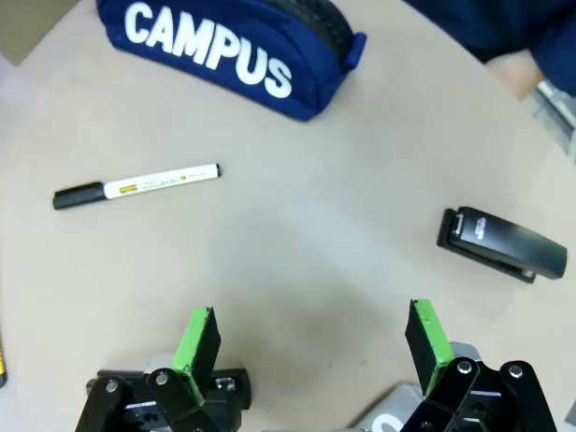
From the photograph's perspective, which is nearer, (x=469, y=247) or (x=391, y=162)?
(x=469, y=247)

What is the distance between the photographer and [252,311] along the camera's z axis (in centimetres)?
23.7

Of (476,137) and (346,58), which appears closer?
(346,58)

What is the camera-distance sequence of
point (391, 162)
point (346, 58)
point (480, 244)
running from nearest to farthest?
1. point (346, 58)
2. point (480, 244)
3. point (391, 162)

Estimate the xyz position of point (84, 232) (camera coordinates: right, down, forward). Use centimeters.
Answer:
(-15.7, 1.2, 23.1)

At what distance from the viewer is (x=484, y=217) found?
22.7 cm

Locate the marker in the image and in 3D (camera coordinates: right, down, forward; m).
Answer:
(137, 185), at (-0.110, -0.023, 0.233)

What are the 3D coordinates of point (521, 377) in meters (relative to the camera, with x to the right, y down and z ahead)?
(0.068, 0.047, 0.075)

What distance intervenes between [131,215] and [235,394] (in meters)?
0.147

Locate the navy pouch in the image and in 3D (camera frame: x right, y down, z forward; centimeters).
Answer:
[226, 50], at (-4.4, -12.0, 22.5)

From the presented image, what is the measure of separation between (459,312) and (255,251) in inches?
6.90

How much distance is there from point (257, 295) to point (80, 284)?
0.139 meters

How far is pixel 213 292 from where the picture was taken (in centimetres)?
23.6

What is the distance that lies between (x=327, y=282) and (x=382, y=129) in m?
0.130

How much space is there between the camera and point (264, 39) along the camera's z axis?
0.204 meters

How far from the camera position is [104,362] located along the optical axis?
0.723 ft

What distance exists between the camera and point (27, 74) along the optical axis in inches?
9.36

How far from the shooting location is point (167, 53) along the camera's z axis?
0.238 metres

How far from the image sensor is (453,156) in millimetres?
267
